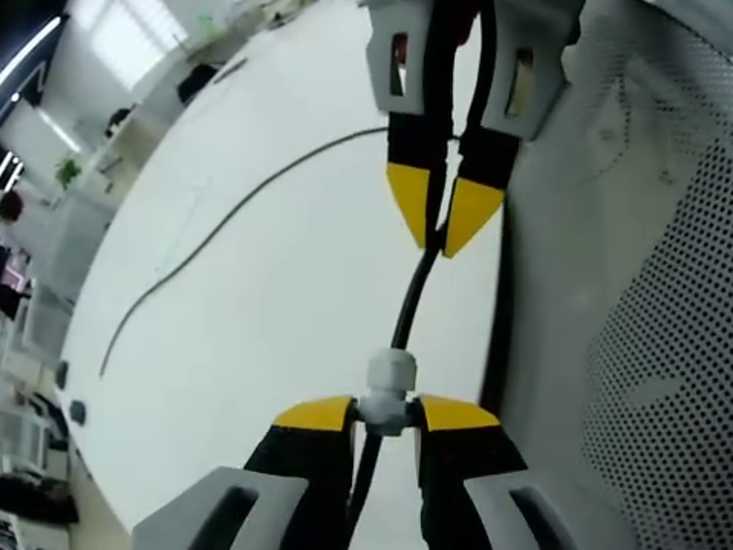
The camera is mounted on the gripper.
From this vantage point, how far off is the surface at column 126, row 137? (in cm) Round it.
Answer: around 237 cm
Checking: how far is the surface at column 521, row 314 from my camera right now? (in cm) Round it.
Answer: around 26 cm
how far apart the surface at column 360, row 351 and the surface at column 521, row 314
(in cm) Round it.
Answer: around 15 cm
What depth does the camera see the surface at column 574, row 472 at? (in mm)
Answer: around 180 mm
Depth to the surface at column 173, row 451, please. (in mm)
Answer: around 341 mm
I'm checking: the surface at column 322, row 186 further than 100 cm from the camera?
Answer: nope
